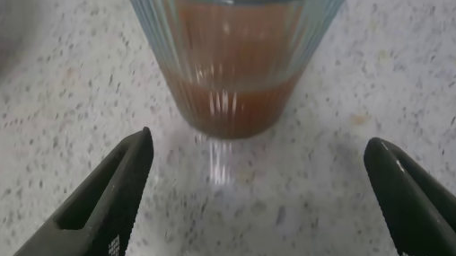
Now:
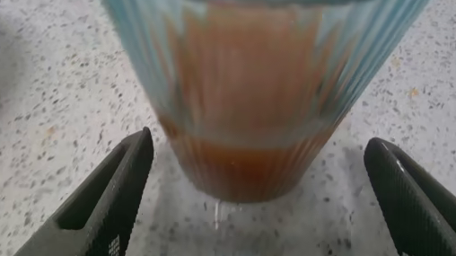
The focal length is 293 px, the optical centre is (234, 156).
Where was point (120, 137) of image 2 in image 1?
[127, 80]
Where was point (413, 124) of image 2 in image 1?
[376, 83]
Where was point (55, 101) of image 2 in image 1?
[70, 46]
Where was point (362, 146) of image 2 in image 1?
[329, 99]
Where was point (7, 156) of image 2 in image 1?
[34, 92]
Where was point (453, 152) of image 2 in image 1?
[404, 108]
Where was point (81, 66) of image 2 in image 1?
[91, 13]
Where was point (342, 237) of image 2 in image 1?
[301, 169]
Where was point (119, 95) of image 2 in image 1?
[126, 43]
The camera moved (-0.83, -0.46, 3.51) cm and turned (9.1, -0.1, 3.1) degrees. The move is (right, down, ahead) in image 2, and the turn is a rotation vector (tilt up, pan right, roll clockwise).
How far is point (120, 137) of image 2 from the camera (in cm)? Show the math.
Match in image 1: (127, 80)
Lens distortion: small
Corrected for the turn = (127, 80) rotated by (-9.1, 0.1, -3.1) degrees = (128, 134)
Shift in x = 128 - 120 = 8 px, too small to triangulate
Depth ~ 15.6 cm
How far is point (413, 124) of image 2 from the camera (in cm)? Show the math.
Match in image 1: (376, 83)
Lens distortion: small
Corrected for the turn = (376, 83) rotated by (-9.1, 0.1, -3.1) degrees = (370, 124)
Shift in x = 370 - 413 = -43 px
Pixels from centre = 370 - 234 = 136 px
Depth = (focal length * move right - pixels from centre * move ahead) / shift = (293 * (-0.83) - 136 * 3.51) / (-43) = (-243.19 - 477.36) / (-43) = -720.55 / (-43) = 16.8 cm
